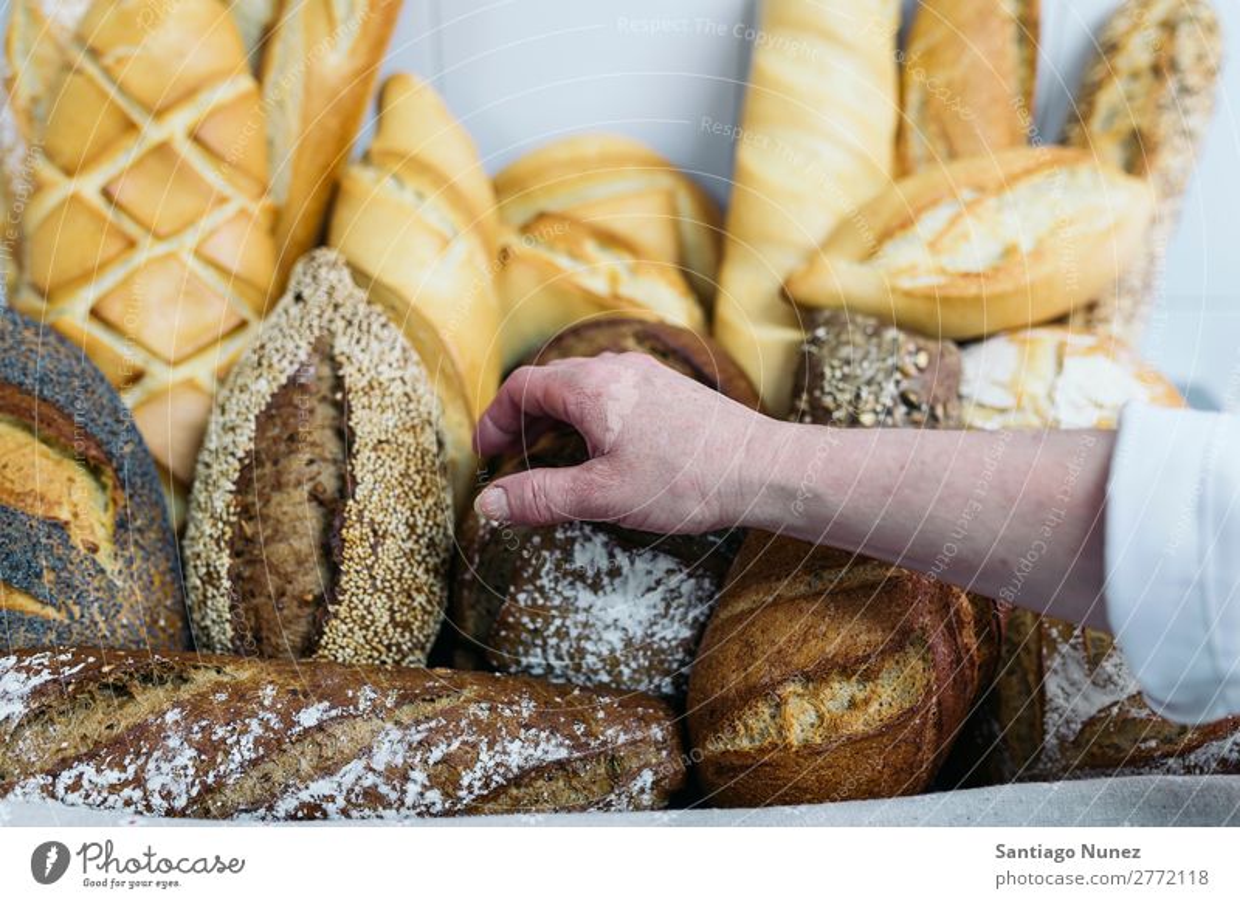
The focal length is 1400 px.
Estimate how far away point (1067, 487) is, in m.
0.602
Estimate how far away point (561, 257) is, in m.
0.771
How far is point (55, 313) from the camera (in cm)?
73.9
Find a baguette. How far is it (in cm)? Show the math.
Position in the image: (983, 243)
Opposite edges: (788, 287), (1150, 206)
Apparent span = √((1150 − 788)² + (287 − 206)²) = 371 px
True span ≈ 20.0 cm
Depth = focal length × true span ÷ apparent span = 1400 × 20.0 ÷ 371 = 75.5 cm
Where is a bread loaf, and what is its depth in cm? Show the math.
Position in the image: (321, 490)
Opposite edges: (312, 654), (334, 254)
Apparent span = √((334 − 312)² + (654 − 254)²) = 401 px
True span ≈ 20.6 cm
Depth = focal length × true span ÷ apparent span = 1400 × 20.6 ÷ 401 = 71.9 cm
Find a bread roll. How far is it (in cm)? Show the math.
Position in the image: (428, 253)
Opposite edges: (391, 79), (468, 494)
Apparent span = √((468 − 391)² + (494 − 79)²) = 422 px
True span ≈ 22.8 cm
Depth = focal length × true span ÷ apparent span = 1400 × 22.8 ÷ 422 = 75.6 cm
